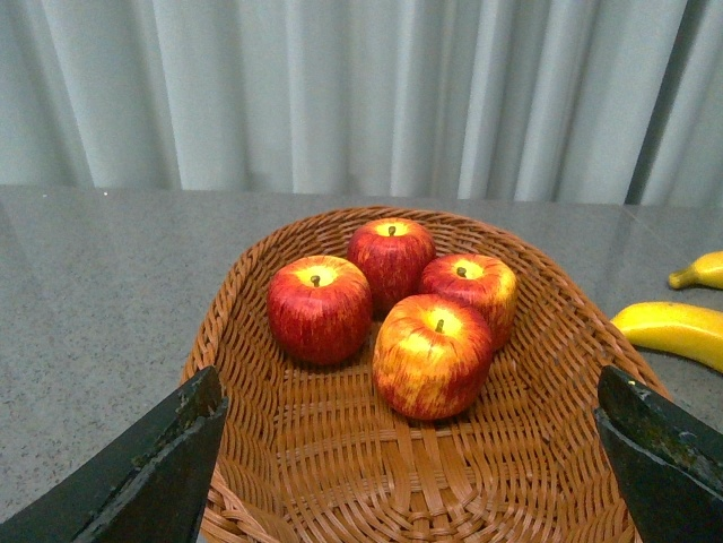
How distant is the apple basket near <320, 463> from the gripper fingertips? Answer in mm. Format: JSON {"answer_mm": 166}
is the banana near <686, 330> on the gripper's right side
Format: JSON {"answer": true}
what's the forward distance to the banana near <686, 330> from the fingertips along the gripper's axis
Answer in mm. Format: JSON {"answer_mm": 191}
